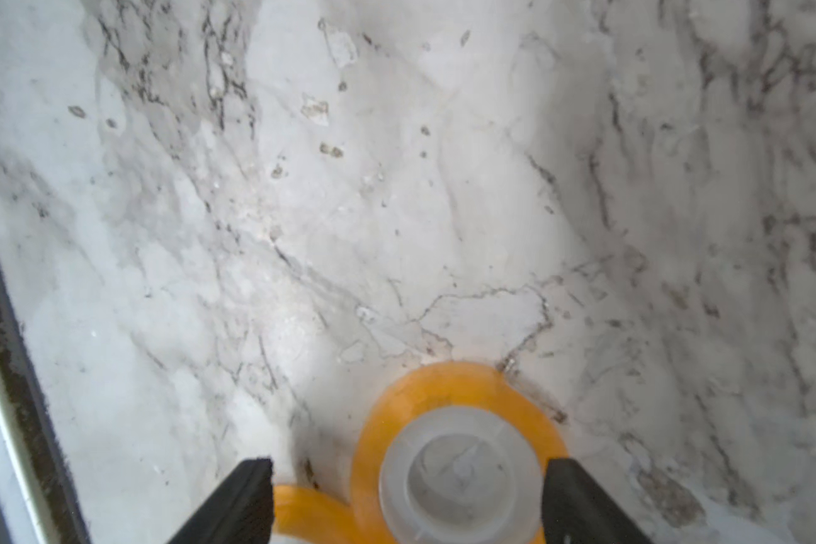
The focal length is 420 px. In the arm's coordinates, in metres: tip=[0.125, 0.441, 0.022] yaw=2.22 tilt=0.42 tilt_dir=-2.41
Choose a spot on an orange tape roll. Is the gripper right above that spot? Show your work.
Orange tape roll: pixel (453, 403)
Going straight down, the gripper lands at: (399, 468)
Error right in the picture ≈ 0.013 m
Error up in the picture ≈ 0.016 m
Picture right, in the arm's axes = (cos(yaw), sin(yaw)) = (cos(2.22), sin(2.22)) = (-0.605, 0.797)
Picture up, in the arm's axes = (-sin(yaw), cos(yaw)) = (-0.797, -0.605)
Move = error right × picture right + error up × picture up = 0.013 × (-0.605, 0.797) + 0.016 × (-0.797, -0.605) = (-0.021, 0.001) m
Goal = tip + move = (0.125, 0.441) + (-0.021, 0.001) = (0.104, 0.442) m
Length of the move = √((-0.021)² + 0.001²) = 0.021 m
Lined up (within 0.02 m)? 0.021 ≥ 0.02, so no
